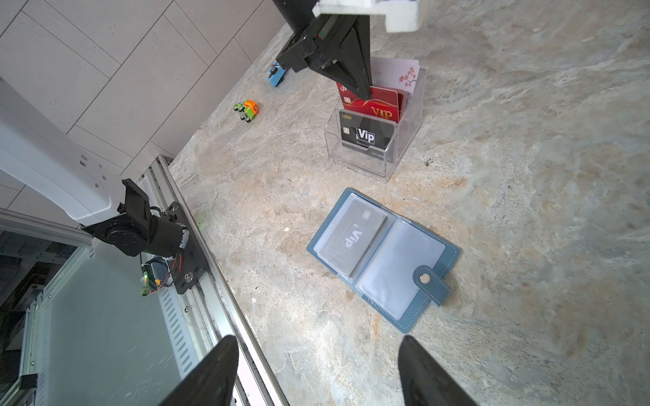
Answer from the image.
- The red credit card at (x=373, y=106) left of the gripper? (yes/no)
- No
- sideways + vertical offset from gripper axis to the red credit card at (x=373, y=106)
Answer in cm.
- Move the gripper 8.3 cm to the right and 7.7 cm up.
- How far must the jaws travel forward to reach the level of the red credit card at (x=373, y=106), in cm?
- Looks like 27.0 cm.
